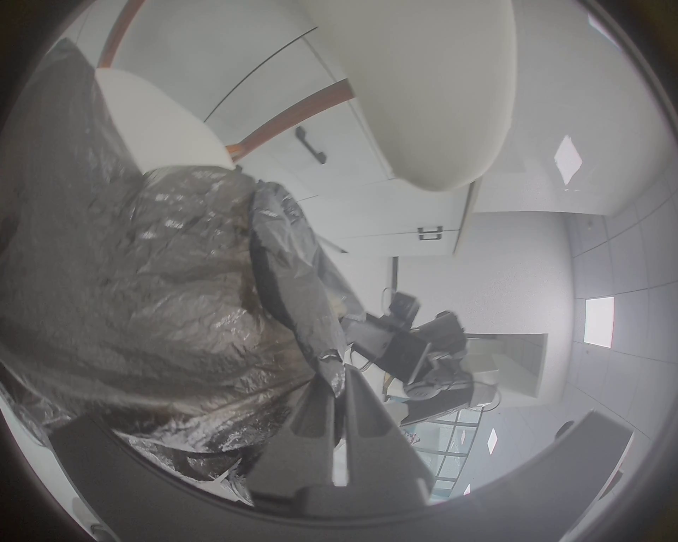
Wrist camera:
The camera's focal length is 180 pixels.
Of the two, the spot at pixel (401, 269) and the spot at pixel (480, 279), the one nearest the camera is the spot at pixel (480, 279).
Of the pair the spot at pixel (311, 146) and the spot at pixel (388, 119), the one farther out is the spot at pixel (311, 146).
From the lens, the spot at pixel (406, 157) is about 0.159 m away.
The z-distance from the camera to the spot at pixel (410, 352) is 0.166 m.
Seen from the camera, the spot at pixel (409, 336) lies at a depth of 0.174 m.
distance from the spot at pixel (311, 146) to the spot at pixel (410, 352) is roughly 0.406 m
